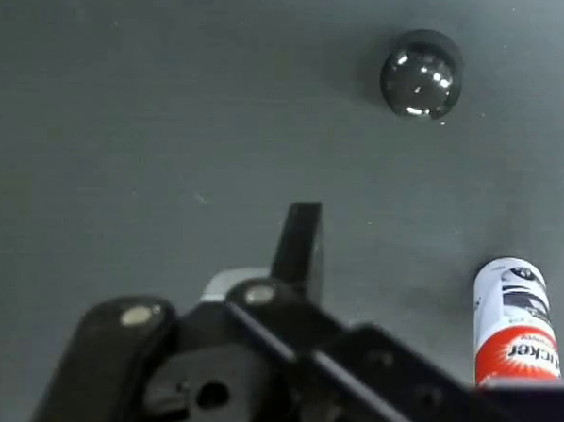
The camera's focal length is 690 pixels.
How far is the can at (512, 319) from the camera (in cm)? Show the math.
Actual size: about 4.9 cm
Endpoints: (474, 322), (549, 317)
Size in pixels = sqrt((549 - 474)^2 + (322 - 317)^2) = 75 px
Distance = focal length * actual size / size in pixels = 690 * 4.9 / 75 = 45.1 cm
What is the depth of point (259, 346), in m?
0.104
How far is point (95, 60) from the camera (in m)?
0.494
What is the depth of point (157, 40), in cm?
48.3
